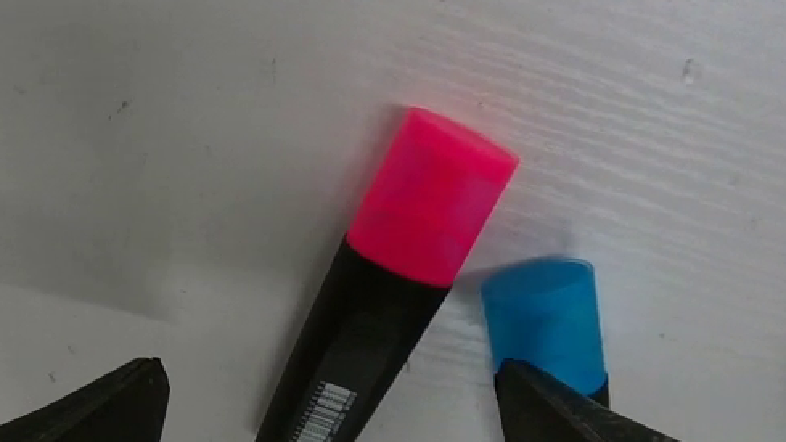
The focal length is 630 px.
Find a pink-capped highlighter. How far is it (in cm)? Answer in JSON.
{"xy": [441, 180], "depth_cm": 12.8}
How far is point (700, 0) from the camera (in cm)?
12.4
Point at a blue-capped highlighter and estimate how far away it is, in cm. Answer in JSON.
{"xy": [540, 301], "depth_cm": 14.1}
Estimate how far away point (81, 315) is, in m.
0.163
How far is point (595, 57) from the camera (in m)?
0.130
